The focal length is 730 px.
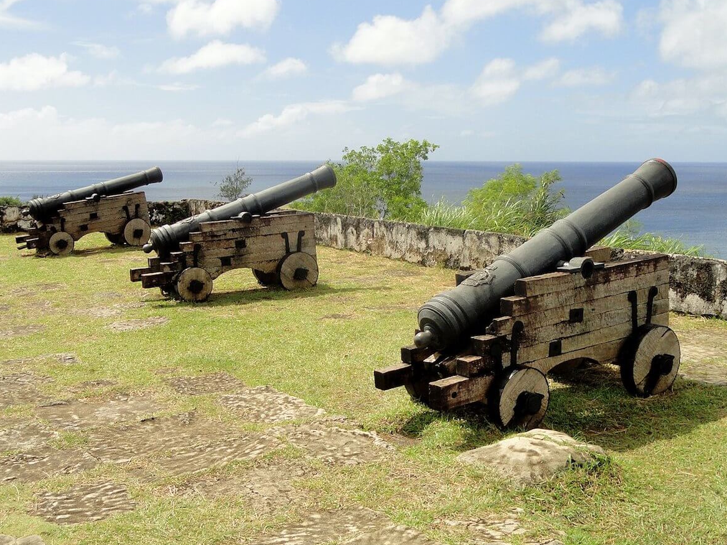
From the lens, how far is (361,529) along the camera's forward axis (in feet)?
10.9

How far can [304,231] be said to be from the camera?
10237 mm

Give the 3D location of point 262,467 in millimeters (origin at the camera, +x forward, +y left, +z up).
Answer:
(4090, 566, -1099)

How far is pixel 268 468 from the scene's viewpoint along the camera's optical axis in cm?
407

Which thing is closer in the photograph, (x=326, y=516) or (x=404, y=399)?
(x=326, y=516)

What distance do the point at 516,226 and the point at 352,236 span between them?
318cm

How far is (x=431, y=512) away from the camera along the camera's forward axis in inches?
136

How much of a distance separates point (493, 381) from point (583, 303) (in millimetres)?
969

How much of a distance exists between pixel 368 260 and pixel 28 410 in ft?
26.4

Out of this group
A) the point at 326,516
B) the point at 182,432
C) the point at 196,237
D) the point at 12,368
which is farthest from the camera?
the point at 196,237

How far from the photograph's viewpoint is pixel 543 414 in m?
4.84

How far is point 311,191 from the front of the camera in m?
10.1

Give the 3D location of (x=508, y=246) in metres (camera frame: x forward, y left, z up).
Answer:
(10.43, -2.09, 0.38)

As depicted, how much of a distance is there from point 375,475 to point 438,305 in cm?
134

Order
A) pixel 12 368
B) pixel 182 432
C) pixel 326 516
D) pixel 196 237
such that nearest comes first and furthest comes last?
pixel 326 516 → pixel 182 432 → pixel 12 368 → pixel 196 237

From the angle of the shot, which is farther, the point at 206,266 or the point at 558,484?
the point at 206,266

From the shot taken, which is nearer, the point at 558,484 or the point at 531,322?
the point at 558,484

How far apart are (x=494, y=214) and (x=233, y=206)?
5076mm

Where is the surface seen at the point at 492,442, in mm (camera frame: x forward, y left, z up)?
(4510, -797, -1052)

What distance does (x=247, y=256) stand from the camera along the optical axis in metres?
9.85

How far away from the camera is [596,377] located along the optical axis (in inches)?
233

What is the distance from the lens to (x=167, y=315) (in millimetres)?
8687

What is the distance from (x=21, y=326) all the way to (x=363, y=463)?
18.5 ft
